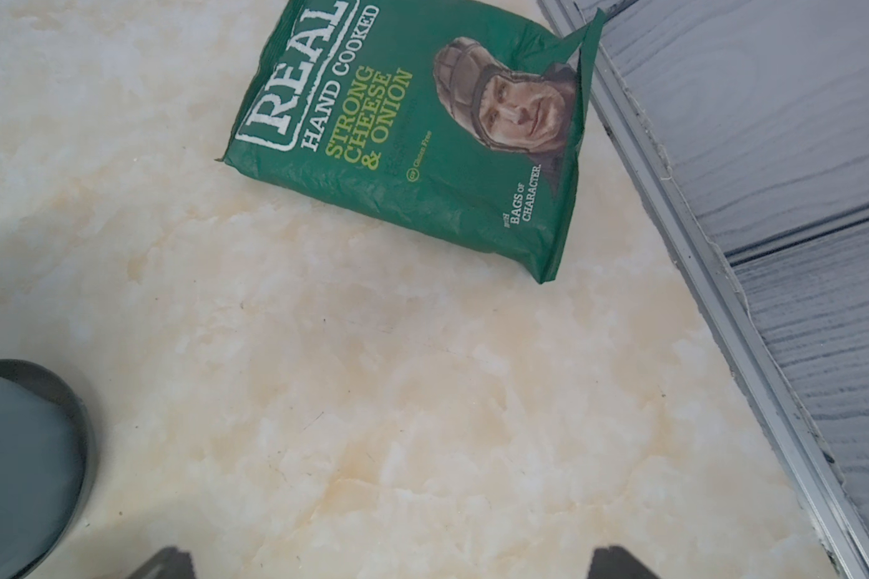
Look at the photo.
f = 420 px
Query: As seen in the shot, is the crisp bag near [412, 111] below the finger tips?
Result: no
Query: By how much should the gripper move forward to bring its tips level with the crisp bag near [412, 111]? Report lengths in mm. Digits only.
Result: 254
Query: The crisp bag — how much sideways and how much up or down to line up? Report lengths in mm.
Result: right: 11 / up: 69
